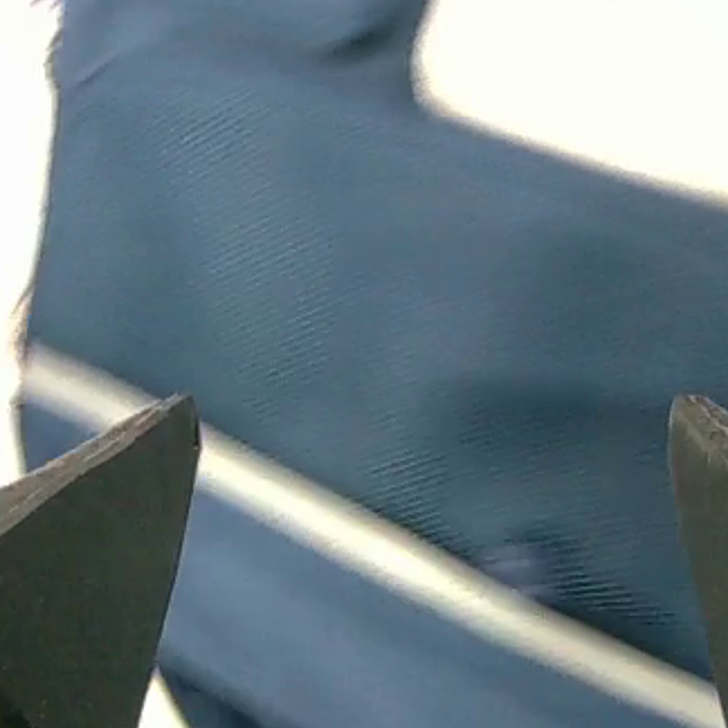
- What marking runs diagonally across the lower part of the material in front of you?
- A pale, whitish stripe runs diagonally across it.
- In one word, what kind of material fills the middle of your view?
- Fabric
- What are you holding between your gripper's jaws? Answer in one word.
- Nothing
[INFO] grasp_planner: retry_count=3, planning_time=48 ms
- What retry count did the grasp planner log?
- The grasp planner logged a retry count of 3.
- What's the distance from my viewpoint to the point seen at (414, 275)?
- 193 mm
